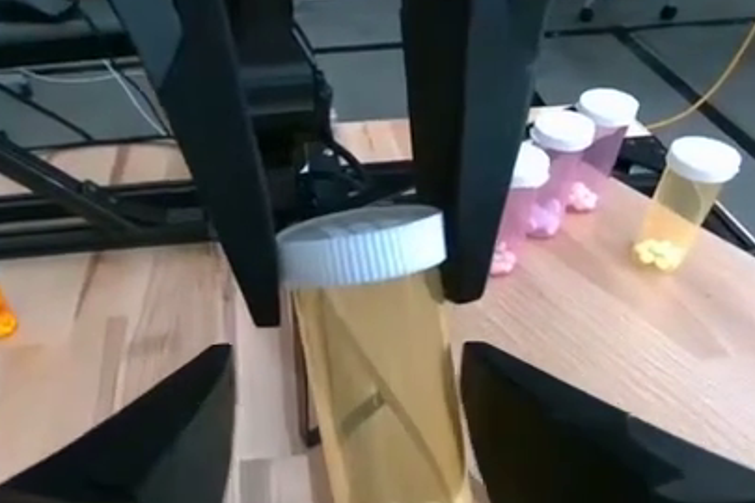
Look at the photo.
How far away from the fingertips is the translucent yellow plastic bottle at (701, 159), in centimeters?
About 22.6 cm from the translucent yellow plastic bottle at (701, 159).

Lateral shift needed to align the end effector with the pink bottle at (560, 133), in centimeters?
Around 10.7 cm right.

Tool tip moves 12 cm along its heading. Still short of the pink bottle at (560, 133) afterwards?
yes

